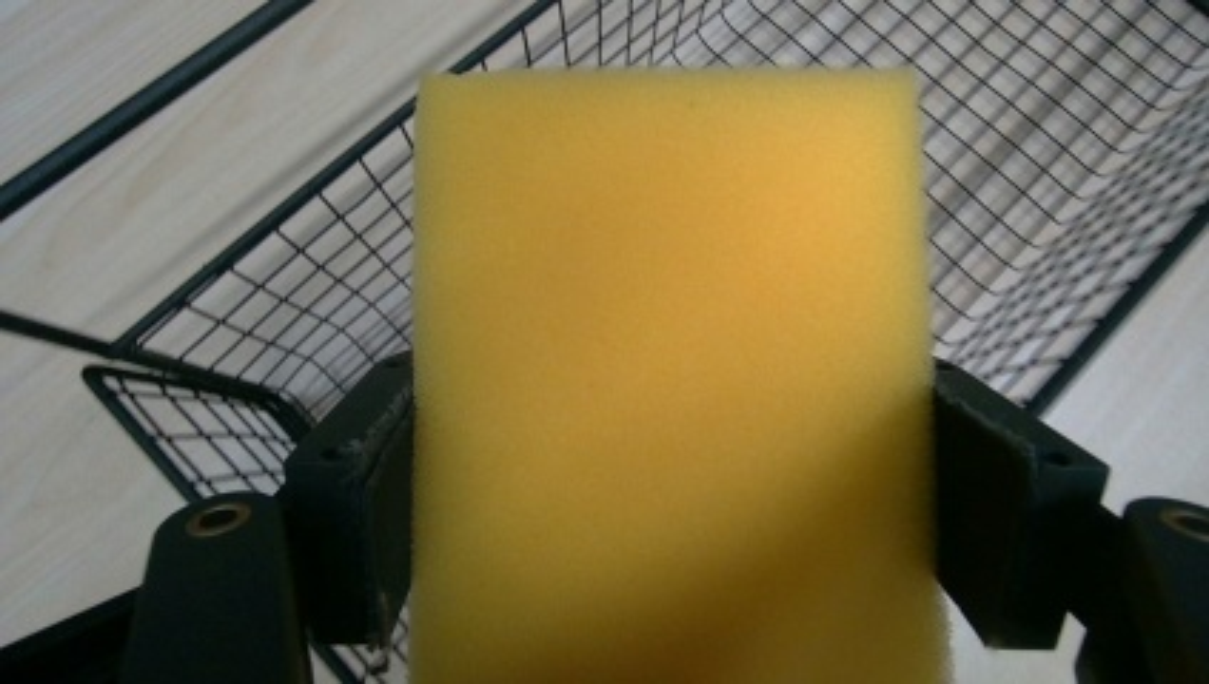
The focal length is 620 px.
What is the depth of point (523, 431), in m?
0.076
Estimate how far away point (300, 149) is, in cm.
22.4
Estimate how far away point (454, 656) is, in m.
0.075
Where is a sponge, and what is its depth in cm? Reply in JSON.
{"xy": [671, 371], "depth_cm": 7.7}
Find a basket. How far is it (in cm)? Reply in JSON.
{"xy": [1082, 158], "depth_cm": 23.0}
